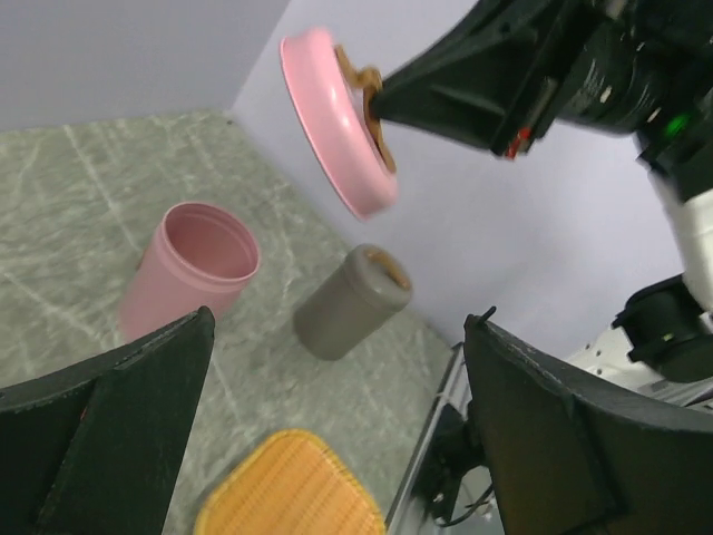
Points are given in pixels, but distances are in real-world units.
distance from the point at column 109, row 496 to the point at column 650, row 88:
344 mm
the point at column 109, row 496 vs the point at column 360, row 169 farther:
the point at column 360, row 169
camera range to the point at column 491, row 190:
792 mm
